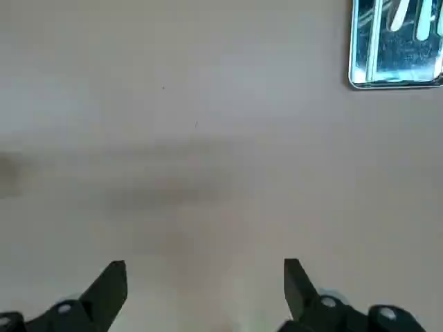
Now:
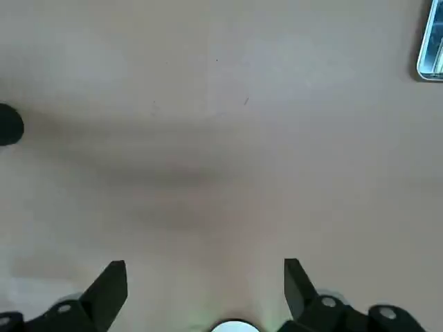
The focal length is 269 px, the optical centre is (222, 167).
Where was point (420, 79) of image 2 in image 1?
[355, 89]
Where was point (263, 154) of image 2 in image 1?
[219, 172]
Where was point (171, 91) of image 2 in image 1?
[122, 120]
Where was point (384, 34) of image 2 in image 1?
[316, 50]
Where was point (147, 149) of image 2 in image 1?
[105, 179]
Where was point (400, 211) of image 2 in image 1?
[357, 214]
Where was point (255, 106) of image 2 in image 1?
[205, 127]
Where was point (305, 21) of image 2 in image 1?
[242, 44]
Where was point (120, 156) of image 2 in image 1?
[79, 188]
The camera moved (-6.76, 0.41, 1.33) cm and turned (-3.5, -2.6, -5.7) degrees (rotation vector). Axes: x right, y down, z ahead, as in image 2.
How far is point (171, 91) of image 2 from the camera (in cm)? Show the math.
Same point in image 1: (122, 120)
Lens distortion: small
With the camera's turn undone = (122, 120) rotated by (3.5, 2.6, 5.7) degrees = (140, 95)
Shift in x = 140 - 171 = -31 px
Pixels from centre = 140 - 222 = -82 px
Depth = (focal length * move right - pixels from centre * move ahead) / shift = (269 * (-6.76) - (-82) * 1.33) / (-31) = (-1818.44 - (-109.06)) / (-31) = -1709.38 / (-31) = 55.1 cm
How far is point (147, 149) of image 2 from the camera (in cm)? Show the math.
Same point in image 1: (105, 179)
Lens distortion: small
With the camera's turn undone = (105, 179) rotated by (3.5, 2.6, 5.7) degrees = (119, 152)
Shift in x = 119 - 147 = -28 px
Pixels from centre = 119 - 222 = -103 px
Depth = (focal length * move right - pixels from centre * move ahead) / shift = (269 * (-6.76) - (-103) * 1.33) / (-28) = (-1818.44 - (-136.99)) / (-28) = -1681.45 / (-28) = 60.1 cm
